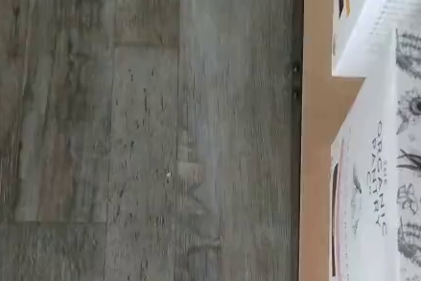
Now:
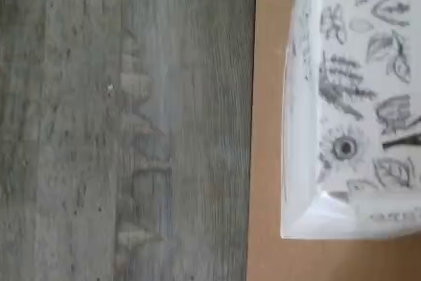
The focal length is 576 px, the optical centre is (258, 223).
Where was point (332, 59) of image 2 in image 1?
[407, 225]
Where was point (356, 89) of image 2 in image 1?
out of view
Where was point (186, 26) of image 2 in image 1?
[234, 120]
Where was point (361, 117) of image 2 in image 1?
out of view
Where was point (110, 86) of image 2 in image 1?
[169, 174]
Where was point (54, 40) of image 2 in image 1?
[119, 134]
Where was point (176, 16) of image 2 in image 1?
[225, 112]
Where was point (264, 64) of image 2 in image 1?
[310, 164]
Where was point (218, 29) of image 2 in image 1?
[261, 123]
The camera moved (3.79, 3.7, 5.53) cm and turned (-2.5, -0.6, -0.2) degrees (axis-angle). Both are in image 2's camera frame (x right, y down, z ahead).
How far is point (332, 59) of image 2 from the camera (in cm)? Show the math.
In image 1: (407, 225)
Lens distortion: small
With the camera's turn undone = (407, 225) rotated by (2.5, 0.6, 0.2) degrees = (414, 200)
Parallax in y = 200 - 59 = 141 px
Pixels from centre = 200 - 223 = -23 px
Depth = (focal length · move down - pixels from centre · move ahead) / parallax = (576 · 3.7 - (-23) · 5.53) / 141 = (2131.2 - (-127.19)) / 141 = 2258.39 / 141 = 16.0 cm
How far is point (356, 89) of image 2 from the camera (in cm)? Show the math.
In image 1: out of view, so can't triangulate
Estimated depth ≈ 15.8 cm
